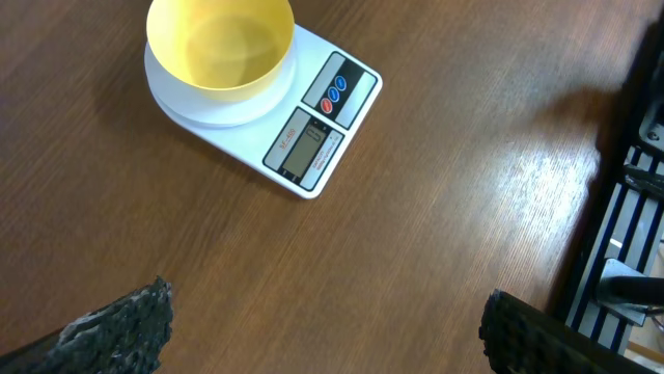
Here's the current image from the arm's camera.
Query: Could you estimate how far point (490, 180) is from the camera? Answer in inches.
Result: 14.0 in.
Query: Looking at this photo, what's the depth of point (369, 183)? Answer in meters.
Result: 0.344 m.
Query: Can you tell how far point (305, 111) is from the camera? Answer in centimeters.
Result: 33.2 cm.
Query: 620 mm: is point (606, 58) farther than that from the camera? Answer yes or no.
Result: No.
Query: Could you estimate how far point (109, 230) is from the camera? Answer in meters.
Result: 0.317 m.
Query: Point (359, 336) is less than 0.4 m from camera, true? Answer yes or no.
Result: Yes.
